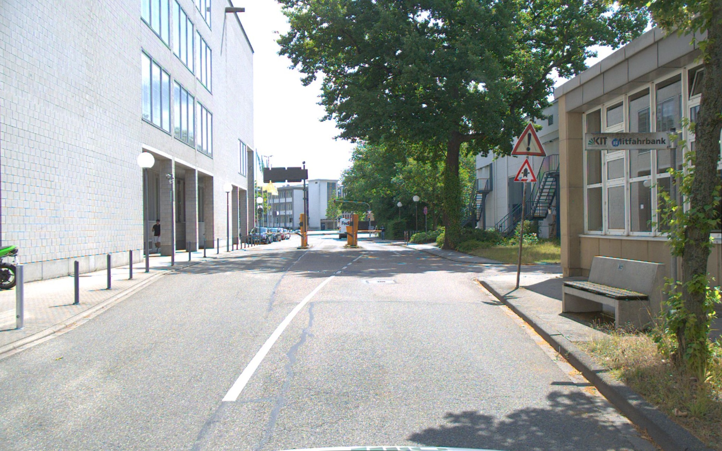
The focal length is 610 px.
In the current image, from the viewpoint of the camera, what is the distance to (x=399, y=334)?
27.5 ft

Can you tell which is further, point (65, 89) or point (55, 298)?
point (65, 89)

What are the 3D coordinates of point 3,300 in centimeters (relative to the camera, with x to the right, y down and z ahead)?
(-765, 159, 1277)

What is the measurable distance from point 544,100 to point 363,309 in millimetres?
25670

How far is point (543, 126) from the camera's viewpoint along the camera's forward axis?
40.0 meters

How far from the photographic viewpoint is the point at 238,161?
53.6 meters

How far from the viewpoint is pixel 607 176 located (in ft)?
49.6

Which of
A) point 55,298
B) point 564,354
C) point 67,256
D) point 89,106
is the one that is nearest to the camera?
point 564,354

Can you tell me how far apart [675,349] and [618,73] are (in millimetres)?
9110

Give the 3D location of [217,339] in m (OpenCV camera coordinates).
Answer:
(-2.01, 1.52, 8.20)

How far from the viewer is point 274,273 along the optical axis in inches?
788

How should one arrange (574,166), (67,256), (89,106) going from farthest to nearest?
(89,106) > (67,256) > (574,166)

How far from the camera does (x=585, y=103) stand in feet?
49.8

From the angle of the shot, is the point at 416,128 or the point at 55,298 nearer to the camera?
the point at 55,298

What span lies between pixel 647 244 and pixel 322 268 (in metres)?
11.7

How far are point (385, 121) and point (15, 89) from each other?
52.3ft

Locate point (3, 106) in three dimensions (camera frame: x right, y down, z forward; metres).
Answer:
(-9.11, -2.76, 15.24)

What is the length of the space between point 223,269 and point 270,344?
15.8 metres

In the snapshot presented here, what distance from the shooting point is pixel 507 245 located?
3145cm

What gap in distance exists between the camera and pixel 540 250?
28.1 meters

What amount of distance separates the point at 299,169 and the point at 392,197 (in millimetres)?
32494

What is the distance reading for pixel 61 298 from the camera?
525 inches
